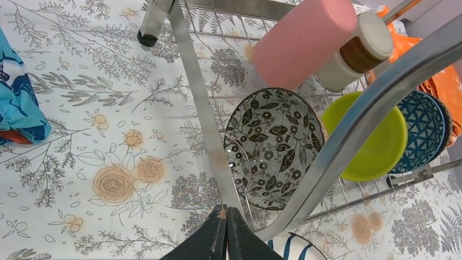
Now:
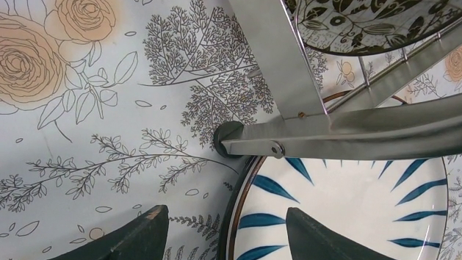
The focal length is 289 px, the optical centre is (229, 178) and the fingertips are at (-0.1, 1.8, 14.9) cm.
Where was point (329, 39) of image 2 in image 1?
[259, 201]
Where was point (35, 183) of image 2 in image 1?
[98, 242]
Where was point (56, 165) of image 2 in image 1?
[111, 235]
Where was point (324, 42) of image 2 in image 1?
[257, 201]
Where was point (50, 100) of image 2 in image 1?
[121, 204]
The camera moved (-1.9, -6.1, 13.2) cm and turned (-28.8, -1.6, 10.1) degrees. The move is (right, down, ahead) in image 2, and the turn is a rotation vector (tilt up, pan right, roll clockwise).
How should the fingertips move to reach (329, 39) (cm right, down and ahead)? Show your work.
Same point in image 1: (259, 201)
Lens distortion: small
Without the rotation = (259, 201) rotated by (28.8, 1.6, -10.1) degrees = (261, 41)
Disparity in x = 261 - 329 = -68 px
Pixels from centre = 261 - 229 = 32 px
Depth = (focal length * move right - pixels from centre * move ahead) / disparity = (289 * (-1.9) - 32 * 13.2) / (-68) = (-549.1 - 422.4) / (-68) = -971.5 / (-68) = 14.3 cm
Right of the camera = (x - centre x) * depth / focal length = (329 - 229) * 14.3 / 289 = 4.9 cm
Down from the camera = (y - centre y) * depth / focal length = (39 - 178) * 14.3 / 289 = -6.9 cm
Offset = (right, down, depth) - fingertips = (4.9, -6.9, 14.3) - (-0.1, 1.8, 14.9) = (5.0, -8.7, -0.6) cm
Would the fingertips close on that exact spot? no
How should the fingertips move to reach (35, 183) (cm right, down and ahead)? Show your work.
Same point in image 1: (98, 242)
Lens distortion: small
Without the rotation = (98, 242) rotated by (28.8, 1.6, -10.1) degrees = (108, 116)
Disparity in x = 108 - 35 = 73 px
Pixels from centre = 108 - 229 = -121 px
Depth = (focal length * move right - pixels from centre * move ahead) / disparity = (289 * (-1.9) - (-121) * 13.2) / 73 = (-549.1 - (-1597.2)) / 73 = 1048.1 / 73 = 14.4 cm
Right of the camera = (x - centre x) * depth / focal length = (35 - 229) * 14.4 / 289 = -9.7 cm
Down from the camera = (y - centre y) * depth / focal length = (183 - 178) * 14.4 / 289 = 0.2 cm
Offset = (right, down, depth) - fingertips = (-9.7, 0.2, 14.4) - (-0.1, 1.8, 14.9) = (-9.6, -1.6, -0.5) cm
Would the fingertips close on that exact spot? no
